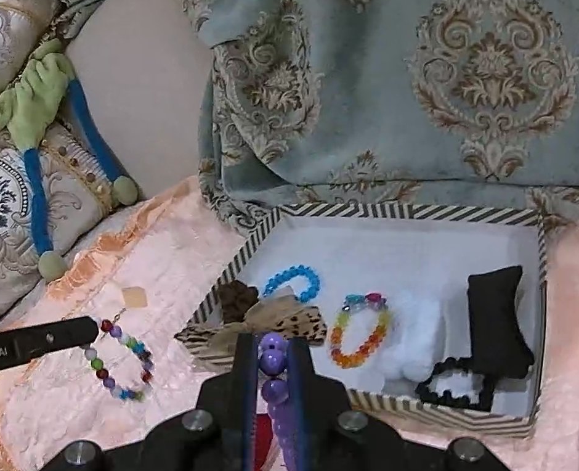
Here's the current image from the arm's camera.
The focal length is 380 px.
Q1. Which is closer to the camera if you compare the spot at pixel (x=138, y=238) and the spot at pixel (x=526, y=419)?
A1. the spot at pixel (x=526, y=419)

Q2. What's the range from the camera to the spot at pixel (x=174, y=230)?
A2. roughly 615 millimeters

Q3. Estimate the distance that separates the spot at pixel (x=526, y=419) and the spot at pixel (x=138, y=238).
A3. roughly 628 millimeters

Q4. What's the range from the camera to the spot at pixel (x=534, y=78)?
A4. roughly 330 millimeters

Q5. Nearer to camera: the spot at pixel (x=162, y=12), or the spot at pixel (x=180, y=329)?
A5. the spot at pixel (x=180, y=329)

